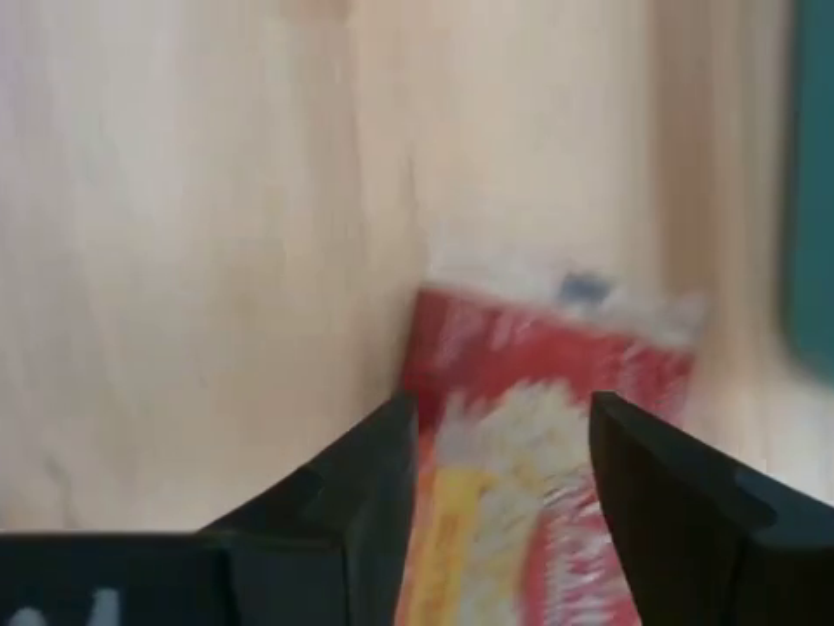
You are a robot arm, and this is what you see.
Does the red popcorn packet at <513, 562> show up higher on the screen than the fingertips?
No

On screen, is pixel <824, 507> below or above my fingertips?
Below

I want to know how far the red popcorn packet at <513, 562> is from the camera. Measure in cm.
Approximately 17.2 cm

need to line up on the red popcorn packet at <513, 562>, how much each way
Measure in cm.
Right 0.7 cm, down 7.6 cm

